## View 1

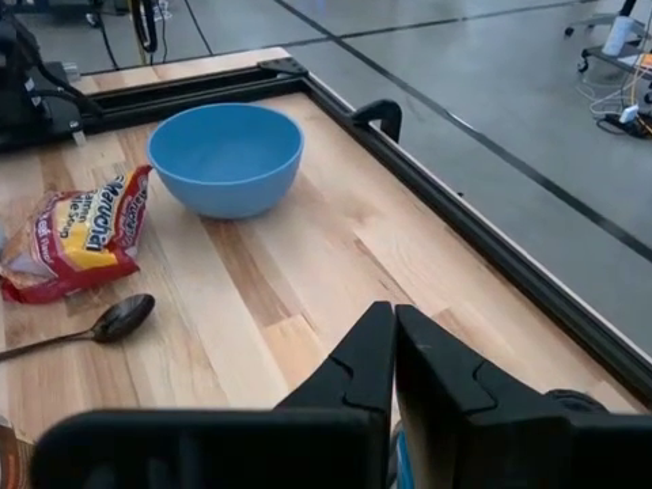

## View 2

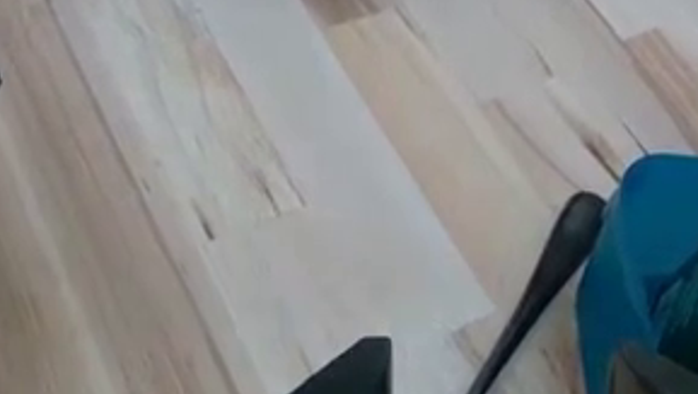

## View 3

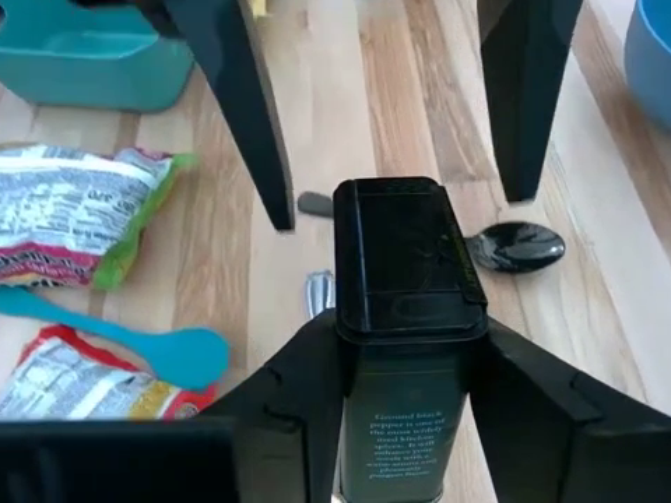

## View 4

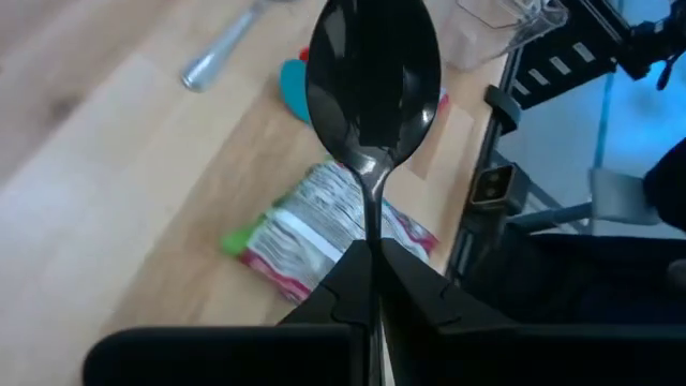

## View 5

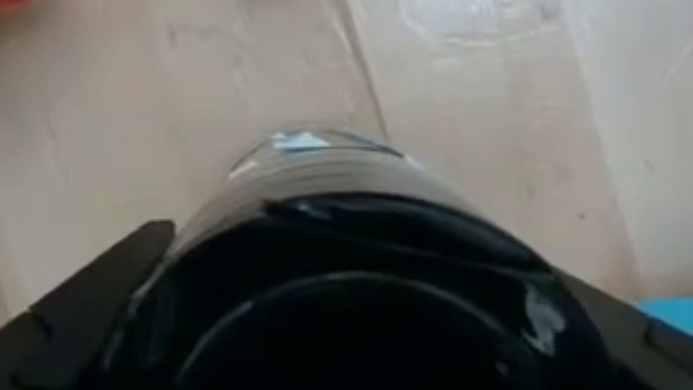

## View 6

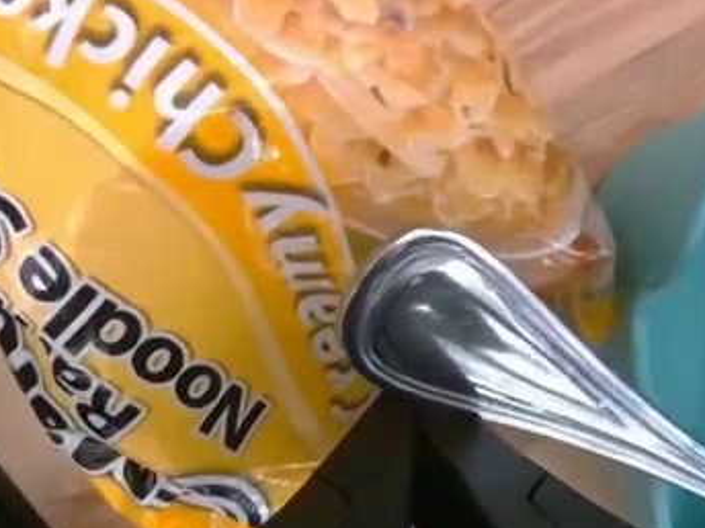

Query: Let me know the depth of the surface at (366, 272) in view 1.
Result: ~0.42 metres
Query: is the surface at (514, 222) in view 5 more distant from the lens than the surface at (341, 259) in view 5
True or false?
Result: true
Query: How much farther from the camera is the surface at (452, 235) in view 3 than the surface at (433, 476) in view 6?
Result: 0.02 metres
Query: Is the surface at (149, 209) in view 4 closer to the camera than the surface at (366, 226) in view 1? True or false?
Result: true
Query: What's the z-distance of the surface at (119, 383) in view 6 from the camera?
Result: ~0.09 metres
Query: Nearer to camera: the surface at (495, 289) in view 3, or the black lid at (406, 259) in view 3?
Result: the black lid at (406, 259) in view 3
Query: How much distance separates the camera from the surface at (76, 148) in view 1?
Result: ~0.55 metres
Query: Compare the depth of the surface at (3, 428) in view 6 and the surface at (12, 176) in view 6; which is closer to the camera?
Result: the surface at (12, 176) in view 6
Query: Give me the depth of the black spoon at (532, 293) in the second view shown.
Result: ~0.29 metres
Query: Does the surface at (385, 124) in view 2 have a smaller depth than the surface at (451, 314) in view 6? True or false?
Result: false
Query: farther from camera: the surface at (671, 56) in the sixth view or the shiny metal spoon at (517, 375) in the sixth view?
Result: the surface at (671, 56) in the sixth view
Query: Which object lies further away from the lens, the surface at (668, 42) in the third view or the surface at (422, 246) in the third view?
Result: the surface at (668, 42) in the third view
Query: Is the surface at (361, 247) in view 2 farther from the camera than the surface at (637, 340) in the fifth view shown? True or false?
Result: true
